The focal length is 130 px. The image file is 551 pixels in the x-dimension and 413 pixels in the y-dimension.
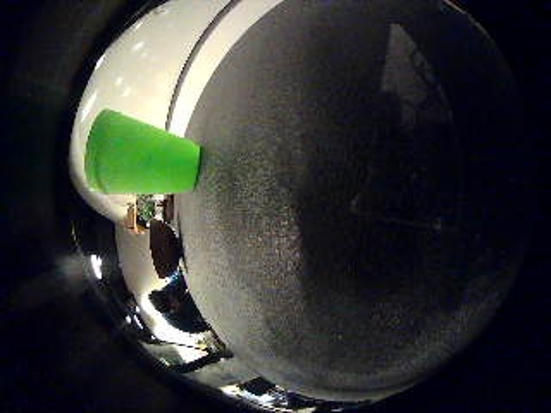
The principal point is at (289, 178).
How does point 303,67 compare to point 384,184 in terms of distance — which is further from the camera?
point 303,67

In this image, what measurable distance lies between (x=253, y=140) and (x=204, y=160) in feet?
0.311

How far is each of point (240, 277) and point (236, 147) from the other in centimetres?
7.2

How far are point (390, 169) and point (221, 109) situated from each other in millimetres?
152

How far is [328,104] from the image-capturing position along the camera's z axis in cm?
3.9

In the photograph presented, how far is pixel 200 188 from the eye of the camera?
0.108 m

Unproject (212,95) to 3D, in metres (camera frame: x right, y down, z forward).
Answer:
(-0.161, -0.142, 0.183)

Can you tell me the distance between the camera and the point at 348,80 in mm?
36

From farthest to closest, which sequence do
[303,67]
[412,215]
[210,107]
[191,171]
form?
[210,107], [191,171], [303,67], [412,215]

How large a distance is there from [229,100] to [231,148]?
0.065 meters

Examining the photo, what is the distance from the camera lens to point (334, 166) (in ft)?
0.112

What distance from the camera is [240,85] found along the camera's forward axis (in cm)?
9.7

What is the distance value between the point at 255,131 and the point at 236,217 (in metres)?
0.044

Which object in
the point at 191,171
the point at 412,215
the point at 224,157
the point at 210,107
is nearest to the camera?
the point at 412,215

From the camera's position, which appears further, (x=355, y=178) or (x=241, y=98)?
(x=241, y=98)

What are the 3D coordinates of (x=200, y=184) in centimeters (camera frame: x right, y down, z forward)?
(-10.2, 1.1, 11.0)

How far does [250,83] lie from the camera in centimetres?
8.2

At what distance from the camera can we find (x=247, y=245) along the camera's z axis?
1.99 inches

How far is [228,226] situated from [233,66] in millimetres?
229

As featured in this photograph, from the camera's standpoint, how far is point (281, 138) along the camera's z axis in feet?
0.159

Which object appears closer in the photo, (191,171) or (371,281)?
(371,281)

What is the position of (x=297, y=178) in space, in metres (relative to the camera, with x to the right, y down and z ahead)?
(-0.001, 0.001, 0.041)

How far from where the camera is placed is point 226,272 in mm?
61
